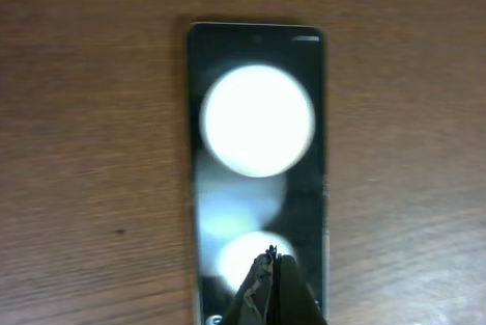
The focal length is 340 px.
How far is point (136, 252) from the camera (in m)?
0.170
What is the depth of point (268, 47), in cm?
17.2
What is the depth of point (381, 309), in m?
0.204
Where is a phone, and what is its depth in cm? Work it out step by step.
Location: (256, 62)
Edges: (191, 179), (326, 176)
Span in the image = √((326 - 191)² + (179 - 176)²) = 135 px
Physical span ≈ 7.2 cm
Depth = focal length × physical span / span in the image = 340 × 7.2 / 135 = 18.1 cm
